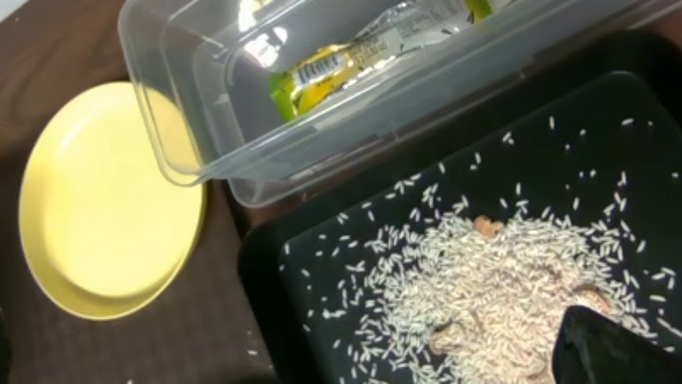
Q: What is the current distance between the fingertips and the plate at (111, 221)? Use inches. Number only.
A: 14.9
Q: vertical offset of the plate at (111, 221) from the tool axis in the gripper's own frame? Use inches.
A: down 6.5
